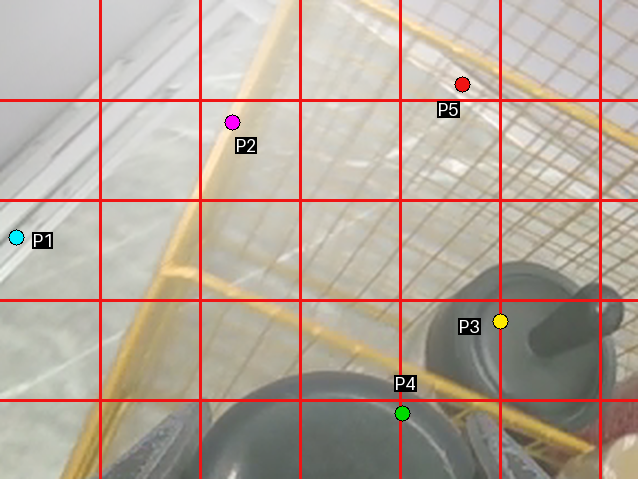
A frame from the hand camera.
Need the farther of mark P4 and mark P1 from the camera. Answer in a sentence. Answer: Of the pair mark P4 and mark P1, the one farther out is mark P1.
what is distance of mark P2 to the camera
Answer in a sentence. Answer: The distance between the lens and mark P2 is 0.243m.
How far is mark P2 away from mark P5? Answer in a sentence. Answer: Measured point to point, mark P2 and mark P5 are 0.300m apart.
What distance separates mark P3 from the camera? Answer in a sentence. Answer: From the lens, mark P3 is about 0.278m away.
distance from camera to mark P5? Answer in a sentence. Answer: The distance from the camera to mark P5 comes out to 0.517m.
